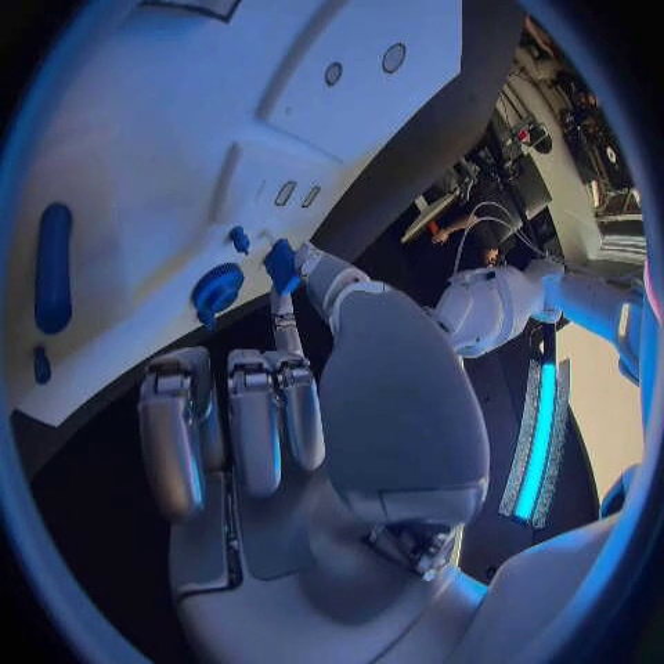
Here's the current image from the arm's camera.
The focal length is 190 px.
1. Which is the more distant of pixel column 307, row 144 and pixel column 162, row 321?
pixel column 162, row 321
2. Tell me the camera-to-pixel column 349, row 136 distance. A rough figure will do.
approx. 12 cm
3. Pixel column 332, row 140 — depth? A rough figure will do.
approx. 12 cm
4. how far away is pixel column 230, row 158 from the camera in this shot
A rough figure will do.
approx. 8 cm
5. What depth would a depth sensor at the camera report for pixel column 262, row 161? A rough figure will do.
approx. 10 cm
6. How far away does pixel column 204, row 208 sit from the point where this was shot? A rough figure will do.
approx. 10 cm
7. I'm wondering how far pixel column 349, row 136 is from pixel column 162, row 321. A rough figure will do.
approx. 23 cm
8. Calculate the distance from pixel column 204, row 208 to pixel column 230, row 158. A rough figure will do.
approx. 3 cm
